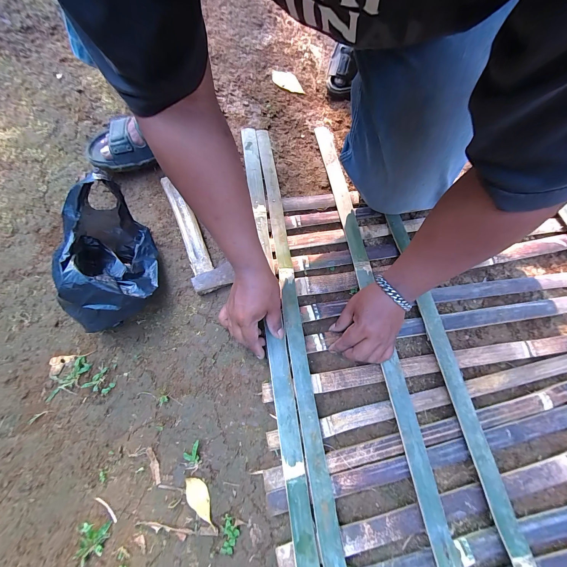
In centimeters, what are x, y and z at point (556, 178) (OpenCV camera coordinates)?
(22.0, -8.5, 20.3)

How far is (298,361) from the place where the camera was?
0.406 metres

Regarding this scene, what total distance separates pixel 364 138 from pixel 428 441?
1.592ft

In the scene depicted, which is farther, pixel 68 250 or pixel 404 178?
pixel 404 178

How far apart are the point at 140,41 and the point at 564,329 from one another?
0.715 m

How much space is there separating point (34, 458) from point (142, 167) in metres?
0.550

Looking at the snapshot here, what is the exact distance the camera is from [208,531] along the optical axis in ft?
1.167

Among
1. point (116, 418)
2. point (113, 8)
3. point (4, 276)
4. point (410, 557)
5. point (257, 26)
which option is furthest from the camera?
point (257, 26)

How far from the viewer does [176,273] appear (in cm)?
48.1

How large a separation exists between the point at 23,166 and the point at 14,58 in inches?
14.68

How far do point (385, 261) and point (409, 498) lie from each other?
0.383 m

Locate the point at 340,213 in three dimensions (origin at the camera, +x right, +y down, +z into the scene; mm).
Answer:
(117, -143, 520)

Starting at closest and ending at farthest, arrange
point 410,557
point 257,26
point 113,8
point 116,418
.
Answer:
point 113,8
point 410,557
point 116,418
point 257,26

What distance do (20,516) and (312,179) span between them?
2.459 ft

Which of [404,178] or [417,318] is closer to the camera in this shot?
[404,178]

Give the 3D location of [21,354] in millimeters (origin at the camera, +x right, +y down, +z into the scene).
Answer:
(-452, 122, 436)

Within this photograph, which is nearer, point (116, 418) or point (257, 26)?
point (116, 418)

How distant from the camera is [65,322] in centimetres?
45.3

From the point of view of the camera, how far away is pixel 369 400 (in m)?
0.413

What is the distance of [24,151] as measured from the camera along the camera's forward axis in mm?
560

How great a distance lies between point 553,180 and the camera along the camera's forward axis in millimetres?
206

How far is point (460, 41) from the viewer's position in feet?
0.975

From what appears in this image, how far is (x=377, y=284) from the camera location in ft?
1.302
